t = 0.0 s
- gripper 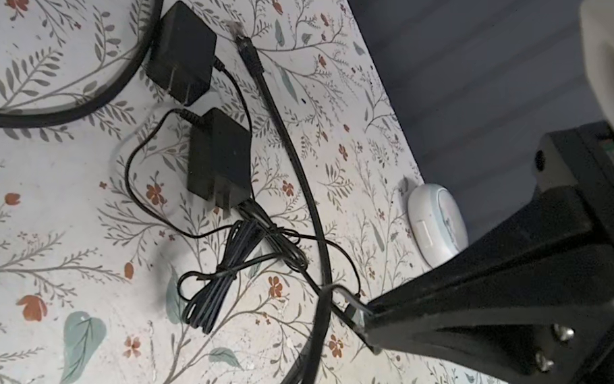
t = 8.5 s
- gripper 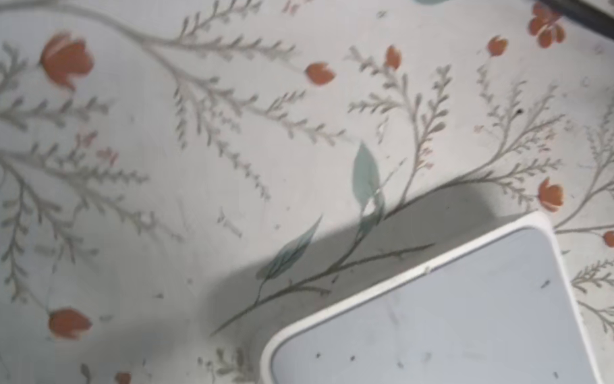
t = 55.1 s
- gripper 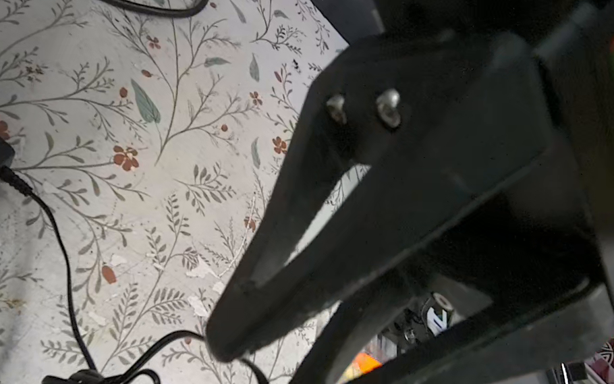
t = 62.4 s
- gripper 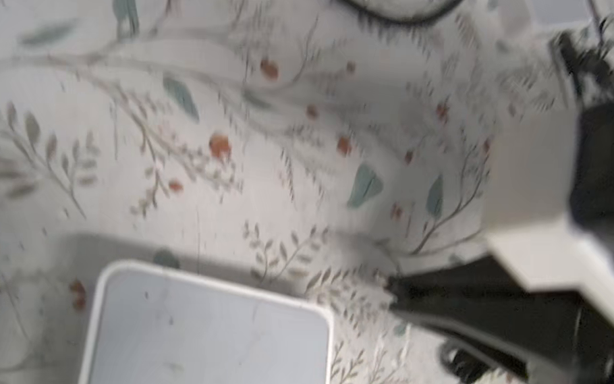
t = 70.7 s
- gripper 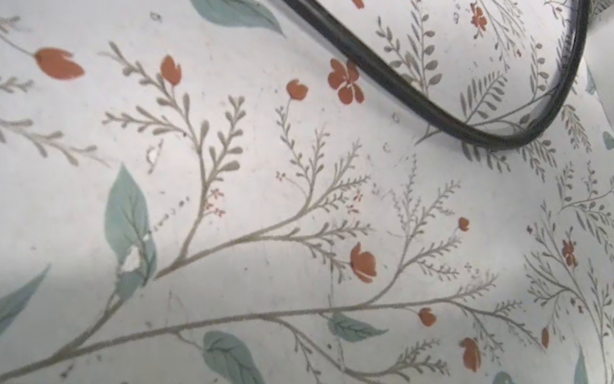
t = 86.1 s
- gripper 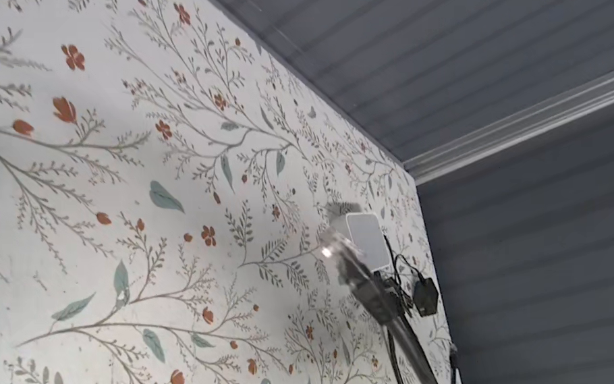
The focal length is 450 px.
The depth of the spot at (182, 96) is three hundred eighty-one millimetres.
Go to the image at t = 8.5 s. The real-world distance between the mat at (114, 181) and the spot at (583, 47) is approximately one hundred eighty-one millimetres.
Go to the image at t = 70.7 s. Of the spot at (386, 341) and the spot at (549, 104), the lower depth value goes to the spot at (386, 341).
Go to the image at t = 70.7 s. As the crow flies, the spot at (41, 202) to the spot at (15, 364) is thirty-two millimetres.
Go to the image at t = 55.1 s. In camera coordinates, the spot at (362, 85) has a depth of one hundred eighteen millimetres.
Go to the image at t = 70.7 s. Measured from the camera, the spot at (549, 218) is two hundred twenty-seven millimetres away.
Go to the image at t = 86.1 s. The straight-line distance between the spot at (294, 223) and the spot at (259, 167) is sixty-five millimetres.
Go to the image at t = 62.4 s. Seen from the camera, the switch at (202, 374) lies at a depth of one hundred sixty-two millimetres.
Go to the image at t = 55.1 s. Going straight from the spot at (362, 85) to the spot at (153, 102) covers two hundred fifty-eight millimetres.
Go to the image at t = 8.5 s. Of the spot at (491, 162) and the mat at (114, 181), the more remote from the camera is the spot at (491, 162).
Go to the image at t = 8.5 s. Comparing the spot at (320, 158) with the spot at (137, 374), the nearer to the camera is the spot at (137, 374).
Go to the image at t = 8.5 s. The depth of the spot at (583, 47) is one hundred ninety-five millimetres.
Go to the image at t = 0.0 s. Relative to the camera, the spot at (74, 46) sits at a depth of two hundred fifty-nine millimetres.
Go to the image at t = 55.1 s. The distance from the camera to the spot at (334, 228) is ninety-five millimetres.
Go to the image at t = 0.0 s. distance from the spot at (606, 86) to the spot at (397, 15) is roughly six hundred twenty-one millimetres
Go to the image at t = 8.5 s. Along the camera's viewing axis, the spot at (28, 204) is one hundred thirty-one millimetres out.
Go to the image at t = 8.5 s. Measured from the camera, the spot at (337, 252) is one hundred fifty-five millimetres away.
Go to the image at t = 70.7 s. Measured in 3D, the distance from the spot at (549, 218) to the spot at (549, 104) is fifty-nine millimetres.
